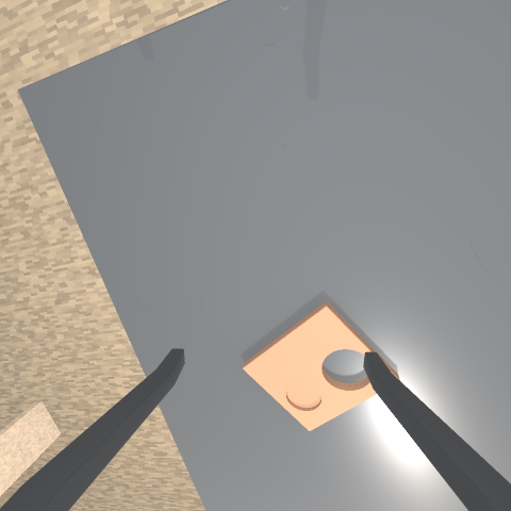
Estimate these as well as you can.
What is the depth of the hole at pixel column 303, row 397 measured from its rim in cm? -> 0.4 centimeters
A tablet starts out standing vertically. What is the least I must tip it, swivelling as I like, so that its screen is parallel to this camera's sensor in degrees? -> 66°
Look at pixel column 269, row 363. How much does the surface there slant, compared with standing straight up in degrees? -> 90°
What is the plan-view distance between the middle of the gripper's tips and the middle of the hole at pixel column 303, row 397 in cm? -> 13.5 centimeters
